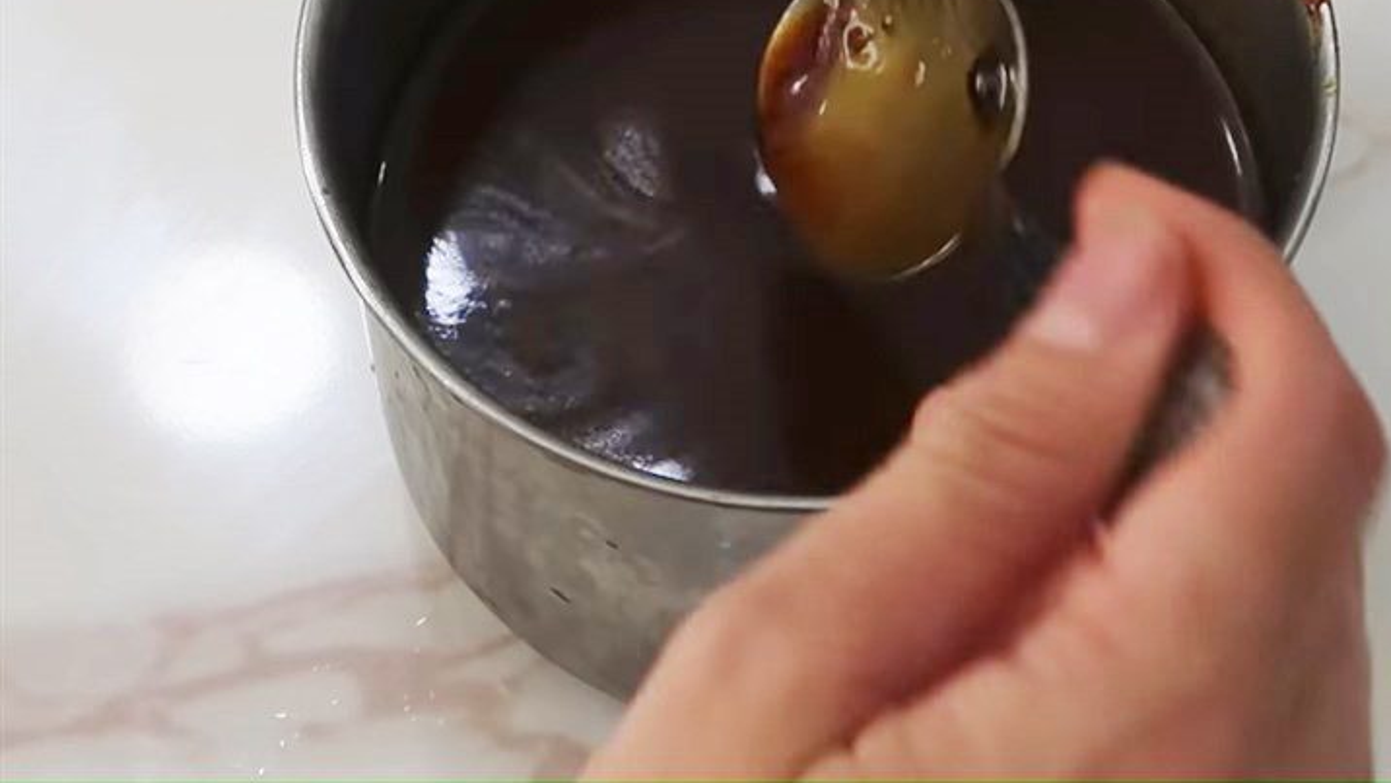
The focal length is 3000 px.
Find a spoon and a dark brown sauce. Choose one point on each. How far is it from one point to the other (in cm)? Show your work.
Spoon: at (892, 111), depth ≈ 39.9 cm
Dark brown sauce: at (669, 201), depth ≈ 41.9 cm
Difference across the image ≈ 3.3 cm
Depth difference = 41.9 - 39.9 = 2.0 cm
Total distance = sqrt(difference across the image^2 + depth difference^2) = sqrt(3.3^2 + 2.0^2) = 3.9 cm
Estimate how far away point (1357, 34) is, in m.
0.458
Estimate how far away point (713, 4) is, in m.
0.447
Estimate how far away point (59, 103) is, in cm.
44.8
